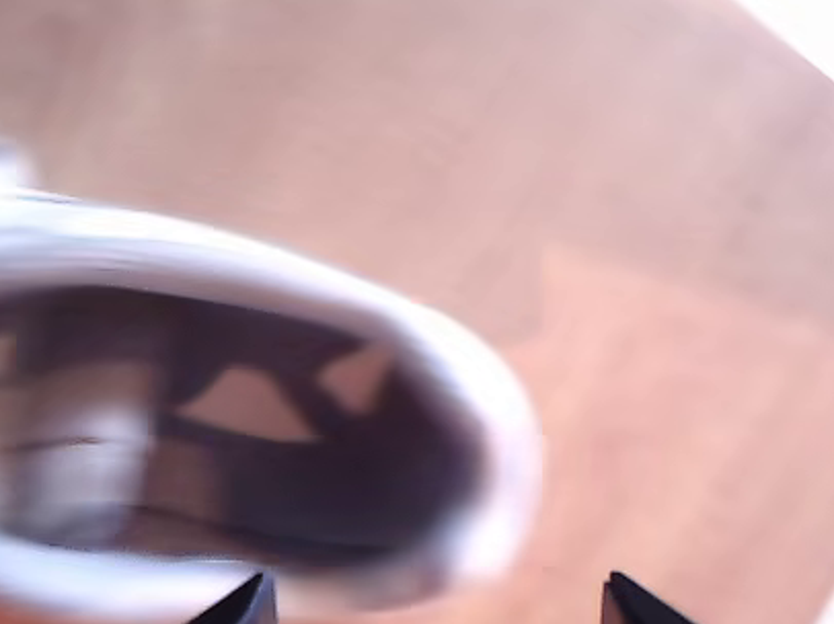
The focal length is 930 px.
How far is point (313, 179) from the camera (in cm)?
26.9
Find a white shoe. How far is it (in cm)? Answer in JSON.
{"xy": [107, 411], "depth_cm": 20.2}
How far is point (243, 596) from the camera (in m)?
0.121
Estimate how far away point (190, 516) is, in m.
0.257
